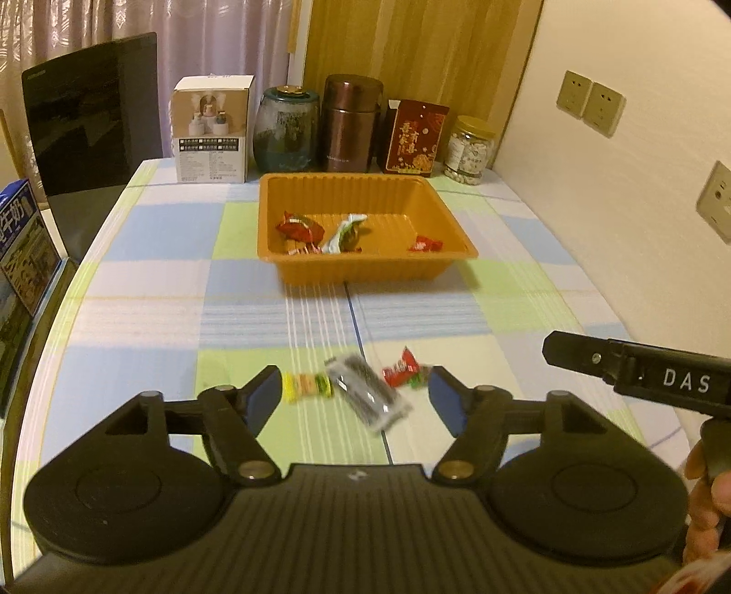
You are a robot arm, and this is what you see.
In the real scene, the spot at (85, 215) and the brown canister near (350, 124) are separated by 756 millimeters, point to point.
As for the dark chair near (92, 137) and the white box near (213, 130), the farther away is the dark chair.
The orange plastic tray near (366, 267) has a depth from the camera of 411 millimeters.
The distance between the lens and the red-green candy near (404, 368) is 333 millimeters.
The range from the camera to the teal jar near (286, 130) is 547 millimeters.
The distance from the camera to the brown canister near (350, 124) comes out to 575 millimeters.
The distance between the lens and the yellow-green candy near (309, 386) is 314 millimeters.
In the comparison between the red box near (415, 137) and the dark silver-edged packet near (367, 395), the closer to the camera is the dark silver-edged packet.
